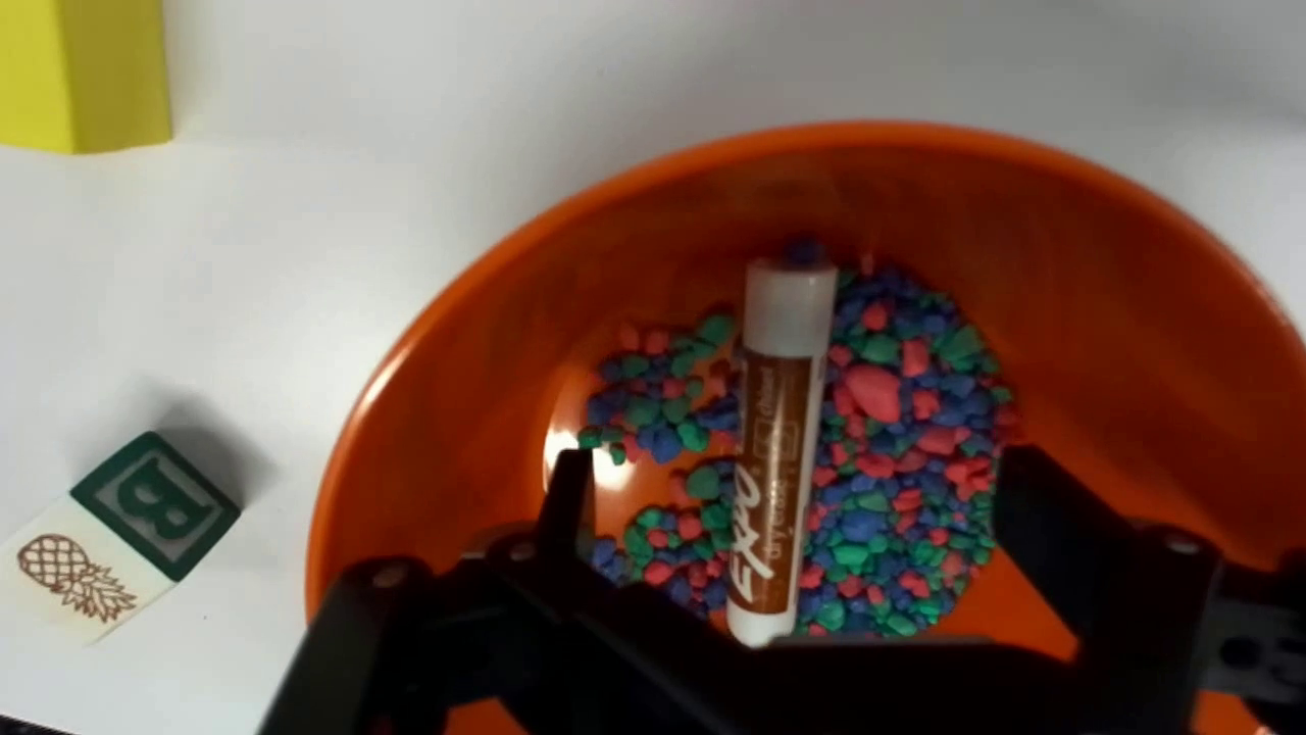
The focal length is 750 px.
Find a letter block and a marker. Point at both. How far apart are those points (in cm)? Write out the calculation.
Letter block: pixel (119, 541), depth ≈ 16.1 cm
Marker: pixel (776, 450), depth ≈ 16.0 cm
Difference across the image ≈ 14.3 cm
Depth difference = 16.1 − 16.0 = 0.1 cm
Distance = √(difference across the image² + depth difference²) = √(14.3² + 0.1²) = 14.3 cm
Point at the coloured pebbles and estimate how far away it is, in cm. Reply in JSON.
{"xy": [898, 481], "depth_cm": 18.4}
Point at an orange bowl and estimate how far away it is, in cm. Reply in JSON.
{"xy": [1071, 256], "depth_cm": 11.7}
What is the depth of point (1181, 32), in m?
0.150
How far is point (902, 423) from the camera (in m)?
0.175
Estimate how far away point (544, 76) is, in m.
0.153
